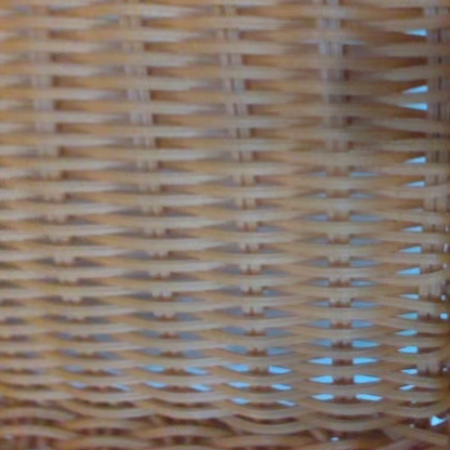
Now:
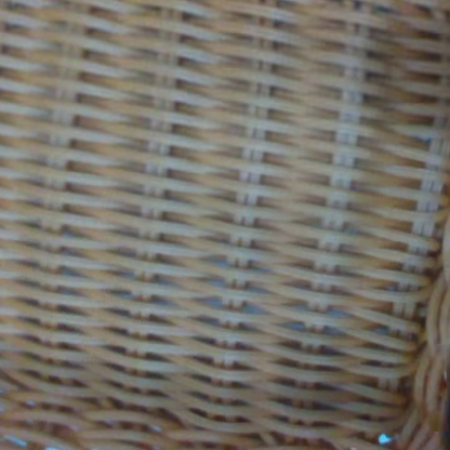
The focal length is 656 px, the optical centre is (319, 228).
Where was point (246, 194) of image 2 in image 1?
[82, 165]
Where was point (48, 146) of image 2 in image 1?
out of view
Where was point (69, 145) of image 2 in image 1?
out of view
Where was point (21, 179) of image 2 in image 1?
out of view
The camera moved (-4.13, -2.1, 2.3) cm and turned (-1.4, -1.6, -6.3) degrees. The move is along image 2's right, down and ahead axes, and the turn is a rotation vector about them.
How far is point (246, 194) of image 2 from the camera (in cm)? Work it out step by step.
In image 1: (82, 165)
Lens distortion: small
With the camera's turn undone = (82, 165) rotated by (1.4, 1.6, 6.3) degrees = (111, 125)
Parallax in x = 111 - 246 = -135 px
Pixels from centre = 111 - 319 = -208 px
Depth = (focal length × move right - pixels from centre × move ahead) / parallax = (656 × (-4.13) - (-208) × 2.3) / (-135) = (-2709.28 - (-478.4)) / (-135) = -2230.88 / (-135) = 16.5 cm
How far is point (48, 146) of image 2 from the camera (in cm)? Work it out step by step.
In image 1: out of view, so can't triangulate
Depth by eye ≈ 17.1 cm
